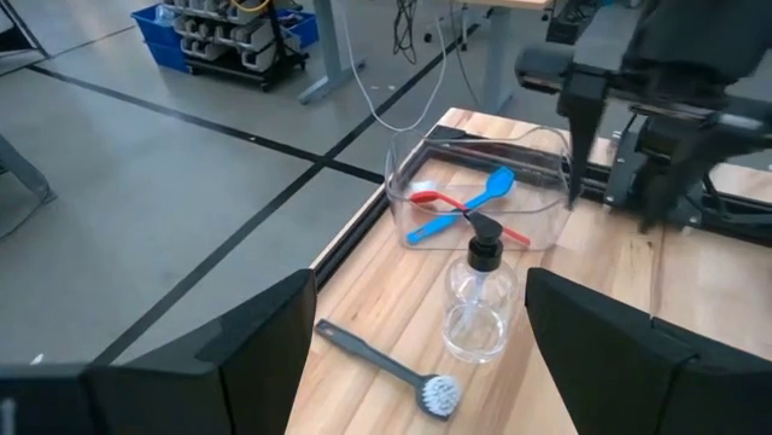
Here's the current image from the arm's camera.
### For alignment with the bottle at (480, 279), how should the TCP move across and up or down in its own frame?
74 millimeters to the right and 121 millimeters down

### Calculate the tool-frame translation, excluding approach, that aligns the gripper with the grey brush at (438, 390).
39 millimeters to the right and 239 millimeters down

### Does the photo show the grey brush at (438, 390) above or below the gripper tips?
below

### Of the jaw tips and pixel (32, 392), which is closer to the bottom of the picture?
pixel (32, 392)

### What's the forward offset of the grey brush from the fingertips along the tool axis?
about 214 millimeters

